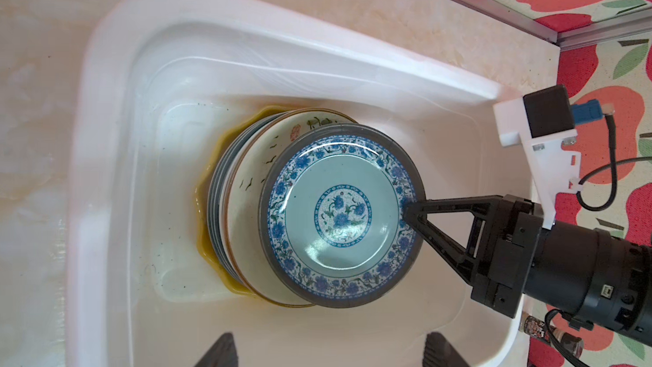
Q1. Measure how far the blue patterned plate at (x=340, y=215) is from the gripper's fingertips. I need it in millimetres. No need to be exact. Answer in JSON.
A1. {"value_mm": 152}

